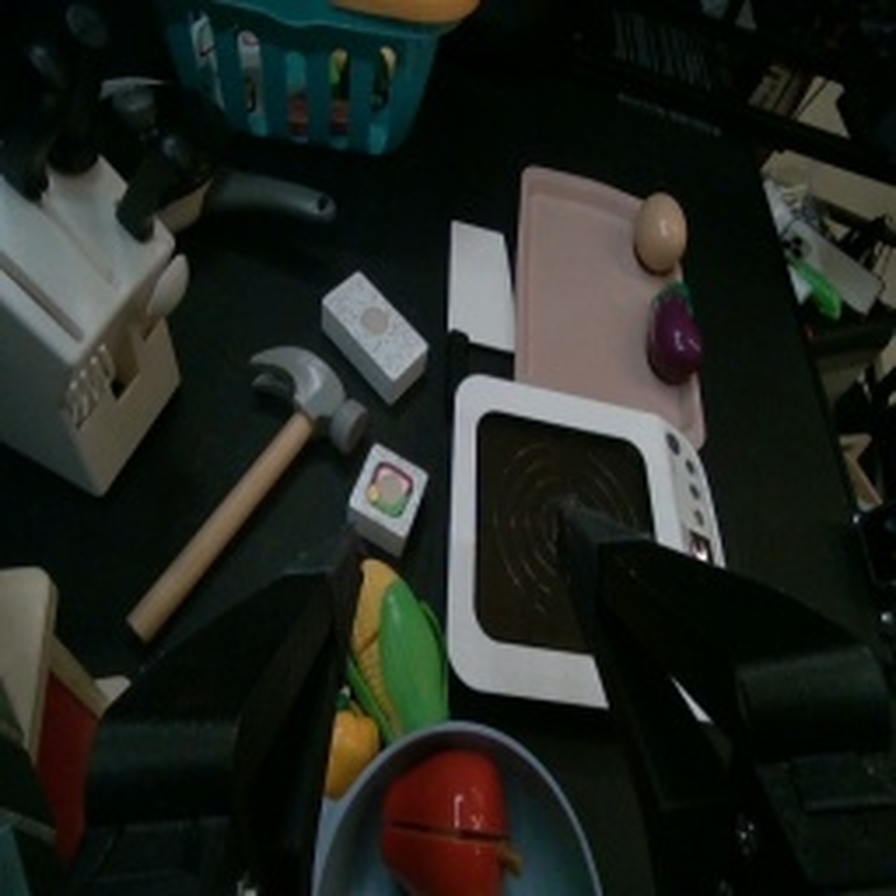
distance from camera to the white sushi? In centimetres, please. 36.4
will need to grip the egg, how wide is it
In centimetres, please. 4.2
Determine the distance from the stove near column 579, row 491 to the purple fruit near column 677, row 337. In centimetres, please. 14.4
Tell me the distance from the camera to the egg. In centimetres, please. 45.8
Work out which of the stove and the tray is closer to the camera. stove
